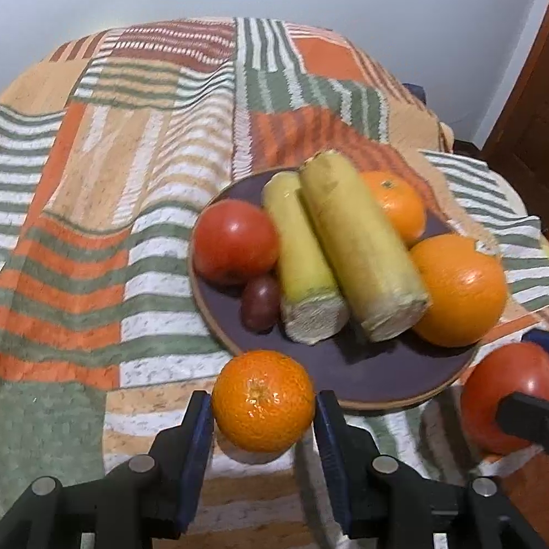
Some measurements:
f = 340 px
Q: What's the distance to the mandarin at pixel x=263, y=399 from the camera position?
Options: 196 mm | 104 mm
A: 104 mm
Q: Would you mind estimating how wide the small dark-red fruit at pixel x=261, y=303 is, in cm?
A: 2.0 cm
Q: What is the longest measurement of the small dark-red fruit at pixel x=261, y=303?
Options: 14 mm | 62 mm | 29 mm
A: 29 mm
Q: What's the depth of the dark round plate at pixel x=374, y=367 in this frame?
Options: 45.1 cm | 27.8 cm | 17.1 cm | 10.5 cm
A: 17.1 cm
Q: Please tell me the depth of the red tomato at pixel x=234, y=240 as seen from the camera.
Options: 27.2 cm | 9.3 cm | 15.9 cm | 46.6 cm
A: 15.9 cm
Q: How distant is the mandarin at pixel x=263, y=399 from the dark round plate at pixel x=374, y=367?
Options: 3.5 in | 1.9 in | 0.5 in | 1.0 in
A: 3.5 in
